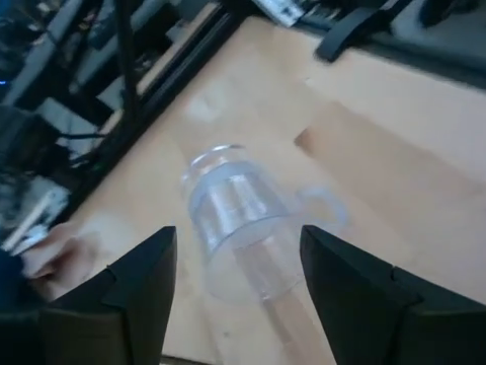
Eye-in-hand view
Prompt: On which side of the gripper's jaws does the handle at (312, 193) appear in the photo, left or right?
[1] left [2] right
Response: 2

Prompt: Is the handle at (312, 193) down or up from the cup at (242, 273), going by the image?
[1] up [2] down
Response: 1

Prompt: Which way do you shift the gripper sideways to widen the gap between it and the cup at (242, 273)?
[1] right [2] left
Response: 2

